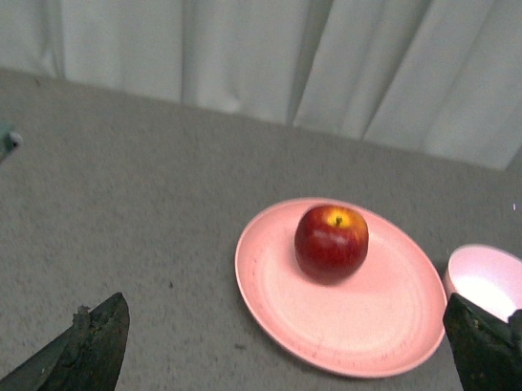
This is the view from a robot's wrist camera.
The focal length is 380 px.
- Suppose the picture is rotated 360 degrees. Which side of the gripper would the apple then be on, left or right?
- right
- Turn this photo upside down. Is the apple then to the right or left of the gripper?
- left
- Would pulling the bowl at (485, 274) to the right bring it closer to the centre of the photo?
- no
